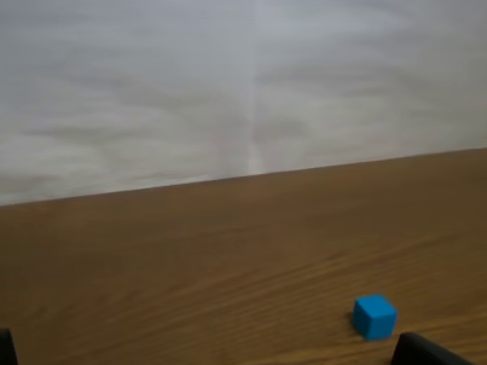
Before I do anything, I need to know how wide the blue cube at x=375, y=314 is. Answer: 0.036 m.
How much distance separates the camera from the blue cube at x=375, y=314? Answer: 0.337 m.
